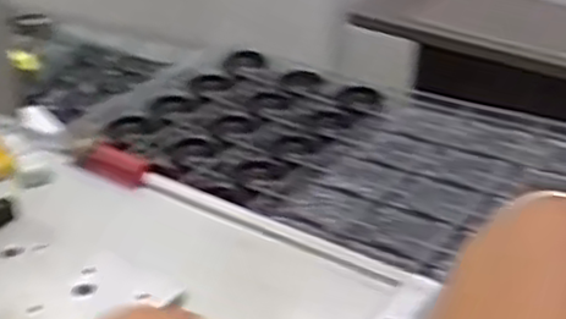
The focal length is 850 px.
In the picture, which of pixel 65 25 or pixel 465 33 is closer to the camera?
pixel 65 25

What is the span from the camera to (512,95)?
1580mm

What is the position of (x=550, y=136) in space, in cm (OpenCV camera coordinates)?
(24.1, -2.1, 77.7)

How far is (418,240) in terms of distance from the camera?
642 millimetres

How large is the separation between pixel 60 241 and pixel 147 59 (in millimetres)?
684

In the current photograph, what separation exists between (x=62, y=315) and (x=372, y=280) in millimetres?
193

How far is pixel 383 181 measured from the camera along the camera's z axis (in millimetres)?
729

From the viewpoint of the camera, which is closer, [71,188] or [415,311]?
[415,311]

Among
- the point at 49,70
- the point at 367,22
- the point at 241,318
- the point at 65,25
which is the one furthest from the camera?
the point at 367,22

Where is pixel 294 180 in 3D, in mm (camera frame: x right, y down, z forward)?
(9, 17, 718)

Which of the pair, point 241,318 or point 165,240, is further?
point 165,240

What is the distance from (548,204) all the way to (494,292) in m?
0.062

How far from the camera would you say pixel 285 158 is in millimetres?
757

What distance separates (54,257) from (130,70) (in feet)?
2.268

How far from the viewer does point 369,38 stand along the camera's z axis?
70.02 inches

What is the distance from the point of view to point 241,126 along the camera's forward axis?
807 millimetres

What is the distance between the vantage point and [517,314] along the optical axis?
0.941ft

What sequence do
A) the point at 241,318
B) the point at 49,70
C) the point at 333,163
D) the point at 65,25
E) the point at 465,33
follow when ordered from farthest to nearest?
the point at 465,33, the point at 65,25, the point at 49,70, the point at 333,163, the point at 241,318

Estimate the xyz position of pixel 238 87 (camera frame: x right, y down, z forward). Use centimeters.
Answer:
(-4.6, -7.5, 88.4)

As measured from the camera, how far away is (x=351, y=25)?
1.795 meters

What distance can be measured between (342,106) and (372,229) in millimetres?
209

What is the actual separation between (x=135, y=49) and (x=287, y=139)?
51.4cm

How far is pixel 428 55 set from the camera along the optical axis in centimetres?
166.3
